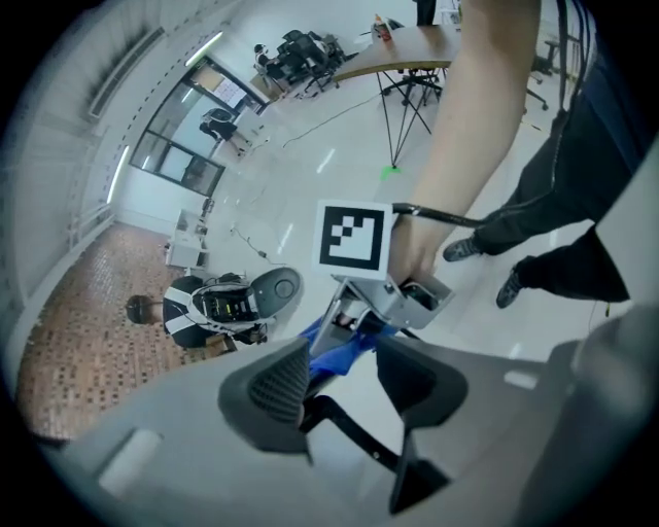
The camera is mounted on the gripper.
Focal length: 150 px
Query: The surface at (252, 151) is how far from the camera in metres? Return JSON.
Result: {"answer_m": 2.59}
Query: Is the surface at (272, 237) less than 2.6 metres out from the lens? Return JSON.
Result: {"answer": true}
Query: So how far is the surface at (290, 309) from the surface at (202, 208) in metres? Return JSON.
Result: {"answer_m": 4.31}
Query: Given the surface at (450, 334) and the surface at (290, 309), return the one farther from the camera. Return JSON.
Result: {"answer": "surface at (290, 309)"}
